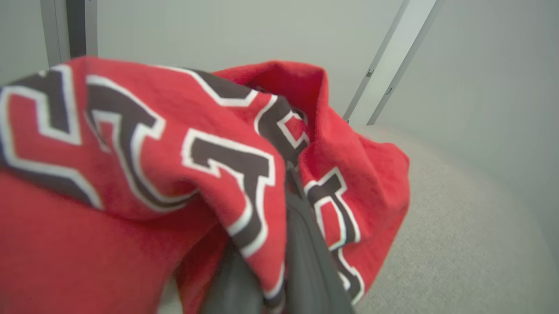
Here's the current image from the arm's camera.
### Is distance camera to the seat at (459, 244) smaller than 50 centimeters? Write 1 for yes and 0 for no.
1

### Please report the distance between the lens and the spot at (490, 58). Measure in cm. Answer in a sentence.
In camera coordinates, the spot at (490, 58) has a depth of 65.8 centimeters.

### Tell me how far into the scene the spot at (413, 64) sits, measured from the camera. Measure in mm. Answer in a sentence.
The spot at (413, 64) has a depth from the camera of 871 millimeters.

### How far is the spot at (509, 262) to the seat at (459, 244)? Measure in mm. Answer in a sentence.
Between the spot at (509, 262) and the seat at (459, 244), the distance is 68 millimeters.

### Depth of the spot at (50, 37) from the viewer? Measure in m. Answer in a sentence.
The estimated depth of the spot at (50, 37) from the camera is 0.333 meters.

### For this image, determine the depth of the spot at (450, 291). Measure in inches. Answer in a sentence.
The spot at (450, 291) lies at roughly 6.9 inches from the camera.

